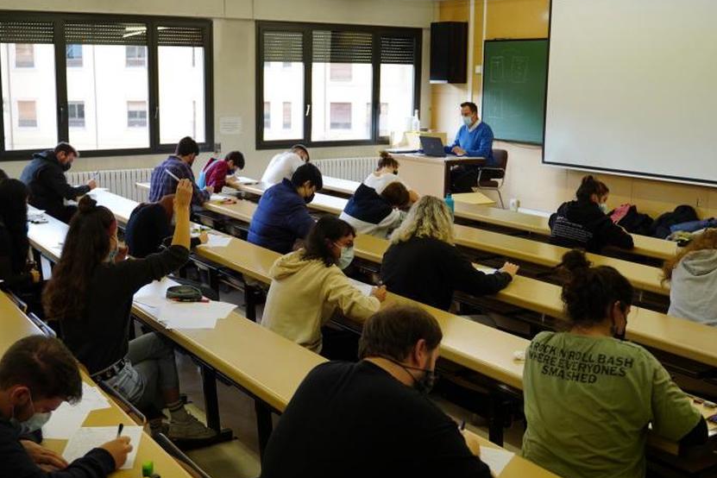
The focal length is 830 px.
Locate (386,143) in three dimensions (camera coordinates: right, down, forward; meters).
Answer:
(0.42, -1.48, 12.96)

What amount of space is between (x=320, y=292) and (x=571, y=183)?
7.89m

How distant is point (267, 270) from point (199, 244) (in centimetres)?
100

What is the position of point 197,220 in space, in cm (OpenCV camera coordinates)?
(-165, -19, 844)

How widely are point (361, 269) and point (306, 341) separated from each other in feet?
5.73

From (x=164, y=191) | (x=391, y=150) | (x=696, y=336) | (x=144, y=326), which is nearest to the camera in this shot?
(x=696, y=336)

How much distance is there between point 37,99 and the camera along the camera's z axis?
9917 mm

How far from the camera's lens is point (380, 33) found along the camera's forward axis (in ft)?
41.1

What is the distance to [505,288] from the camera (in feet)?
15.7

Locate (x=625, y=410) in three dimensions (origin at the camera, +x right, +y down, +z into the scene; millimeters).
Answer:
(818, 527, 2605)

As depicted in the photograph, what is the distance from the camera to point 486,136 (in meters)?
11.1

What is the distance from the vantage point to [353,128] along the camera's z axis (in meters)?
12.7

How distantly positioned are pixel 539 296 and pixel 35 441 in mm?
2926

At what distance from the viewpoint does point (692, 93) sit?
371 inches

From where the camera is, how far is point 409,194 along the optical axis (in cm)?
682

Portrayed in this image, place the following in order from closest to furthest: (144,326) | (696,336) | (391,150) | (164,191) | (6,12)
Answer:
(696,336)
(144,326)
(164,191)
(6,12)
(391,150)

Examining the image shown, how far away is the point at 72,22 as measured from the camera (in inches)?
390

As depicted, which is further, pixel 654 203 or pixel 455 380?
pixel 654 203

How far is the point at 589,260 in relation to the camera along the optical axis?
18.6 ft

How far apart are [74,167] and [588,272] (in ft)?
28.0

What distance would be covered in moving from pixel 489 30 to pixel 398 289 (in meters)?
8.29

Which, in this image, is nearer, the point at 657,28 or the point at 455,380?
the point at 455,380

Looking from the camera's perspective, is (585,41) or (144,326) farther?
(585,41)
